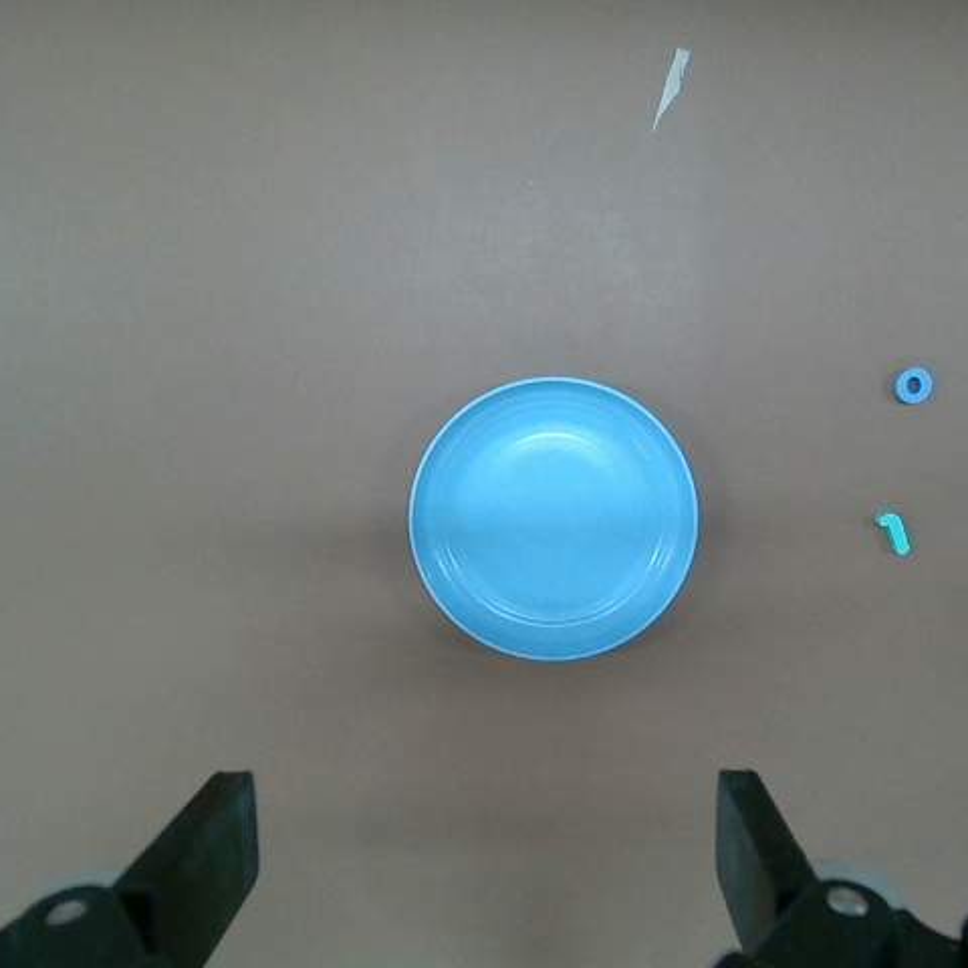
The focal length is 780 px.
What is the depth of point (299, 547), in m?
0.56
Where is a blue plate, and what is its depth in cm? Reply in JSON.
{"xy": [553, 515], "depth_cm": 55.3}
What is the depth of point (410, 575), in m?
0.57
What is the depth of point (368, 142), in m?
0.52
